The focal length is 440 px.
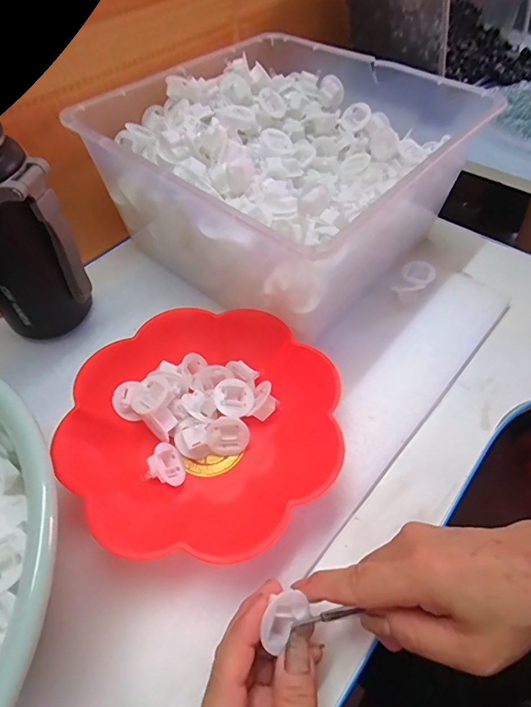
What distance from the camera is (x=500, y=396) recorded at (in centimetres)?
38.9

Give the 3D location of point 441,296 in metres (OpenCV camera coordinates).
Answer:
(0.175, -0.057, 0.438)

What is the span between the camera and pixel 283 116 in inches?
18.73

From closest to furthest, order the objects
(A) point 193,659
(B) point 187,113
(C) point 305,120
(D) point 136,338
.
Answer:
(A) point 193,659 < (D) point 136,338 < (B) point 187,113 < (C) point 305,120

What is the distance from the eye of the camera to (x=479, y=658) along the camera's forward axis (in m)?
0.21

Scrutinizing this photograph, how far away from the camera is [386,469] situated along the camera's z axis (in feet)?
1.09

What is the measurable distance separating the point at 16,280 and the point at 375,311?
0.32 metres

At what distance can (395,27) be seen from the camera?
1.713 feet

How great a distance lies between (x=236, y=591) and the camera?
0.936 feet

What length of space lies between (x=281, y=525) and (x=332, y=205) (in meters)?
0.25

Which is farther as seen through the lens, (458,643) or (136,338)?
(136,338)

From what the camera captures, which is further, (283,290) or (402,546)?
(283,290)

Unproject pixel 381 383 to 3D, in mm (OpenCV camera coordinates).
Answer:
(101, 26, 381)

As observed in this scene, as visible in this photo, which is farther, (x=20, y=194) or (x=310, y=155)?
(x=310, y=155)

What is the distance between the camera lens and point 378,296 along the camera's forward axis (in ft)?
1.39

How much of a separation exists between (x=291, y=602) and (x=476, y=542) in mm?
105

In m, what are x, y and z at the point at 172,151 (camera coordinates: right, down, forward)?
(-0.082, -0.178, 0.387)

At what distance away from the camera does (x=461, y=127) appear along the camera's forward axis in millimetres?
522

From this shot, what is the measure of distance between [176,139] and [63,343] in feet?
0.71

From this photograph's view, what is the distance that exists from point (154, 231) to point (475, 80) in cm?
48.8

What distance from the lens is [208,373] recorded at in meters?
0.36

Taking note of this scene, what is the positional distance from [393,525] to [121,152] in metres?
0.36

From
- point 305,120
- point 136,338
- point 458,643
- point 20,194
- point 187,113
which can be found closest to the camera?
point 458,643
